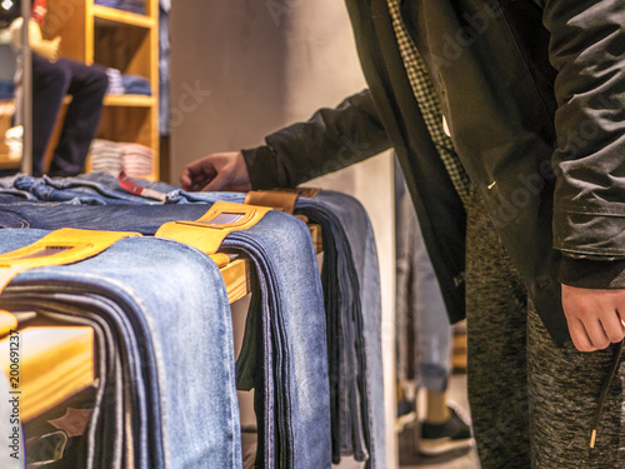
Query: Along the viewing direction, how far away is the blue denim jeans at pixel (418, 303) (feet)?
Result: 12.1 feet
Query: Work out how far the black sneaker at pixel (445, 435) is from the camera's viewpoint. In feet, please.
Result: 12.1 feet
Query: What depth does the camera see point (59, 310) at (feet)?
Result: 5.2 feet
